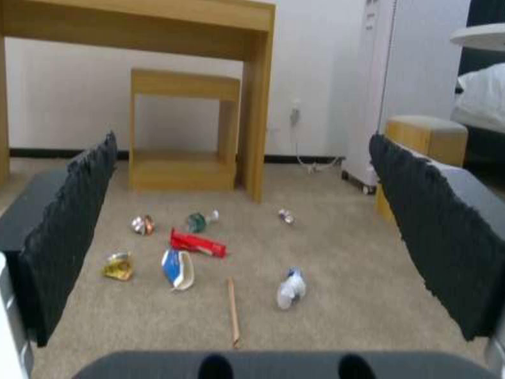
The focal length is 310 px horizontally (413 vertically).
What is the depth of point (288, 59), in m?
2.201
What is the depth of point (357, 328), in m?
0.883
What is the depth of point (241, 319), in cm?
87.0
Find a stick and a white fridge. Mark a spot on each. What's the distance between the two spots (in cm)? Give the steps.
Stick: at (231, 281), depth ~ 99.0 cm
White fridge: at (414, 8), depth ~ 172.0 cm
Gap across the image ~ 141.4 cm
Depth gap = 172.0 - 99.0 = 73.0 cm
Distance = sqrt(gap across the image**2 + depth gap**2) = sqrt(141.4**2 + 73.0**2) = 159.1 cm
